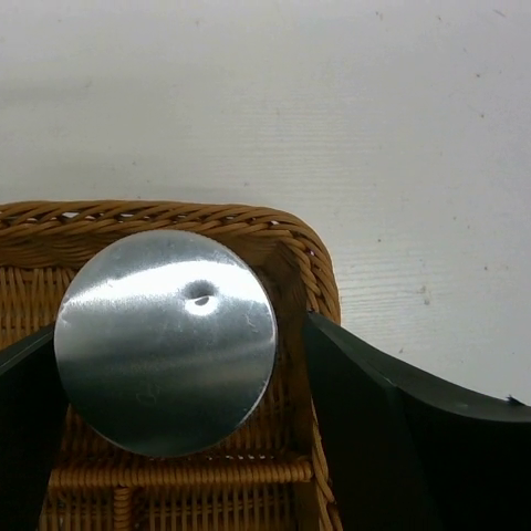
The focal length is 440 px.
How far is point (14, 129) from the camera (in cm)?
29.6
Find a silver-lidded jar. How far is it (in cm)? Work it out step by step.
Location: (166, 342)
Opposite edges: (102, 436), (227, 249)
Size in pixels = sqrt((227 - 102)^2 + (436 - 249)^2) = 225 px
Real size: about 5.7 cm
Distance = focal length * real size / size in pixels = 440 * 5.7 / 225 = 11.1 cm
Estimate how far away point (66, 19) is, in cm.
31.6
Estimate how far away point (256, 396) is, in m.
0.11
